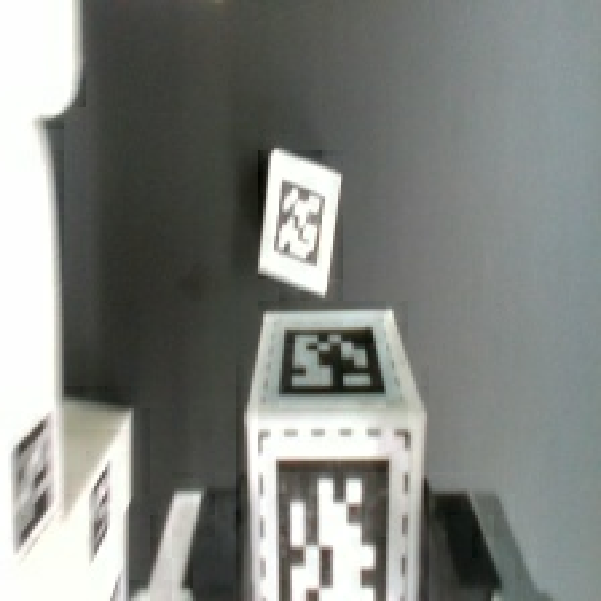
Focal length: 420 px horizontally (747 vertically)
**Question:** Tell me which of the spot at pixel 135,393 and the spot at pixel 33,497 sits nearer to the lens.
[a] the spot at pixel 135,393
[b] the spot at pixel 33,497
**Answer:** b

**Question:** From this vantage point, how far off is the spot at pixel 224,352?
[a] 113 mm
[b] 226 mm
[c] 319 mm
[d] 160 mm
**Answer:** b

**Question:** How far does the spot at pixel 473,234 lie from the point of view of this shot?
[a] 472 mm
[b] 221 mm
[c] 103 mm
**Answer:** b

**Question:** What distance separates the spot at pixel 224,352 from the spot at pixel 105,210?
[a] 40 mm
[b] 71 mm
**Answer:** b

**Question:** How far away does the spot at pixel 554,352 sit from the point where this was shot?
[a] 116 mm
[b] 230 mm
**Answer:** b

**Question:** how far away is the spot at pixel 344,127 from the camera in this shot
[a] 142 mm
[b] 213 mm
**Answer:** b

